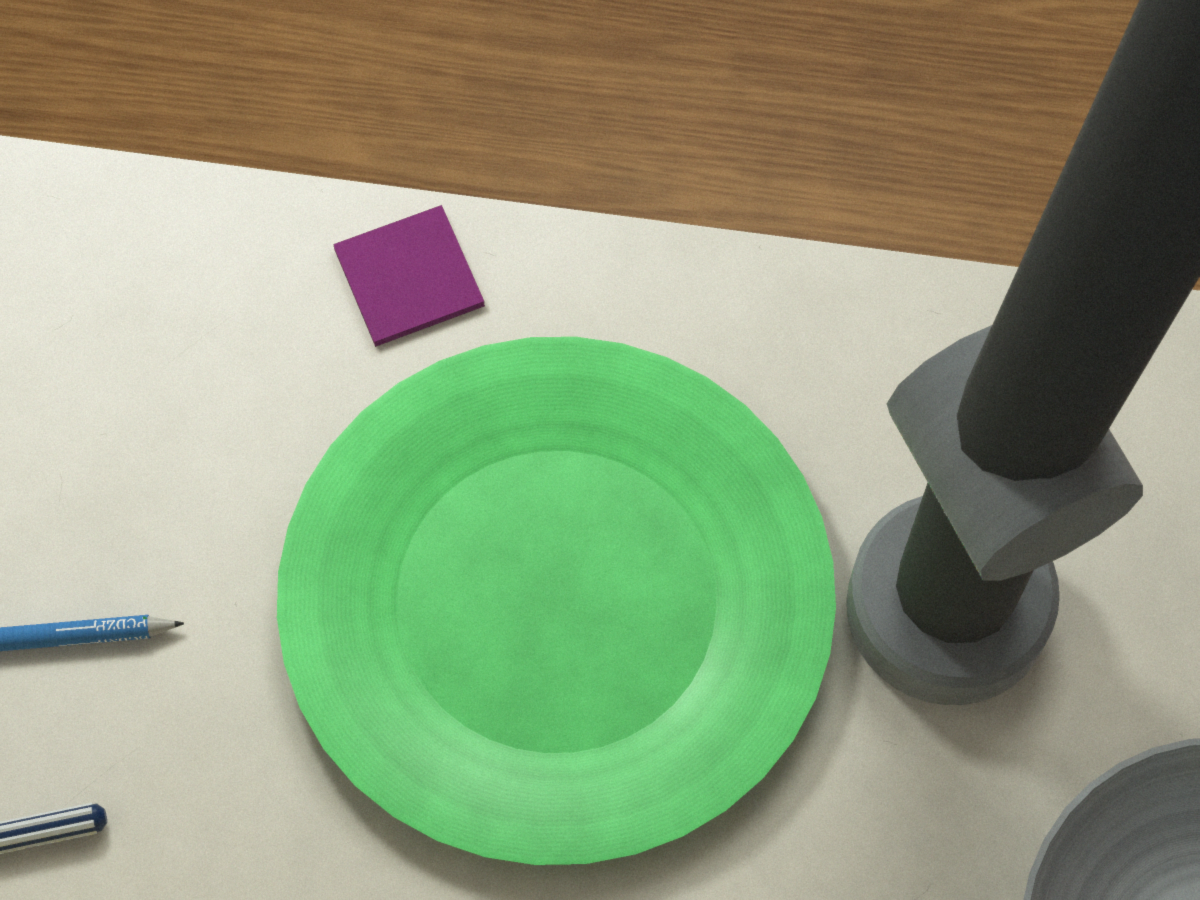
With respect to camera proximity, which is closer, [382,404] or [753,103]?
[382,404]

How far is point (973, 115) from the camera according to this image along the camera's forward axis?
2052 millimetres

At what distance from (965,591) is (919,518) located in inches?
1.52

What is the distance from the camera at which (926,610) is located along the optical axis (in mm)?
1127

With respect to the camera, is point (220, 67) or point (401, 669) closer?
point (401, 669)

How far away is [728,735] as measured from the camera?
1155 millimetres

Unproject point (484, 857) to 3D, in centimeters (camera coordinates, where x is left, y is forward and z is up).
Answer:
(5.3, 114.5, -18.6)

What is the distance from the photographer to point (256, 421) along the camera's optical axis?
4.025 ft

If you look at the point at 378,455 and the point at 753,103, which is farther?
the point at 753,103

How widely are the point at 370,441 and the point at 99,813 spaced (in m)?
0.217

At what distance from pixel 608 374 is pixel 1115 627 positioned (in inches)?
10.68

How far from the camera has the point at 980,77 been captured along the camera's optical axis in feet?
6.778

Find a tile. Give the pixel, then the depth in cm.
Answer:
[408,275], 125.1 cm

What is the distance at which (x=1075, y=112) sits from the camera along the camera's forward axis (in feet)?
6.738

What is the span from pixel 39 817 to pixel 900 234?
105.8cm

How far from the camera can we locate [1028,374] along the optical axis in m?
0.898

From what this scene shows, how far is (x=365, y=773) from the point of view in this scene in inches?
45.00

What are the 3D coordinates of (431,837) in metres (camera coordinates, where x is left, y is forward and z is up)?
(0.076, 1.131, -0.175)
